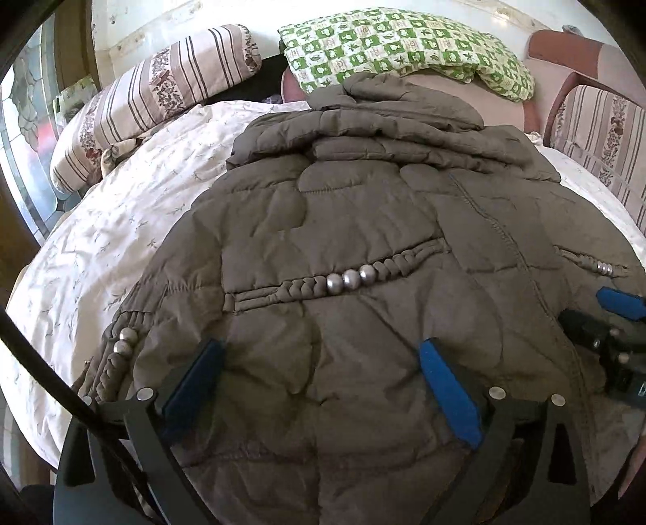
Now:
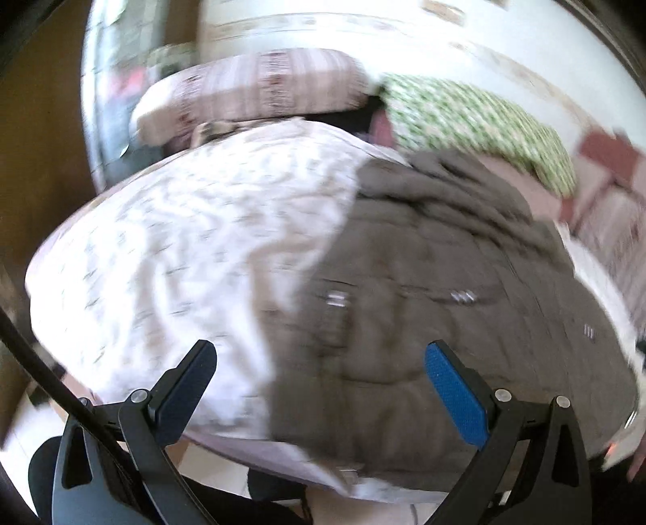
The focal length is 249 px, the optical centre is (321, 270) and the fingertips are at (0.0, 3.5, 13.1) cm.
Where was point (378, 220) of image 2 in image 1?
[227, 191]
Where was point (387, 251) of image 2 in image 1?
[225, 235]
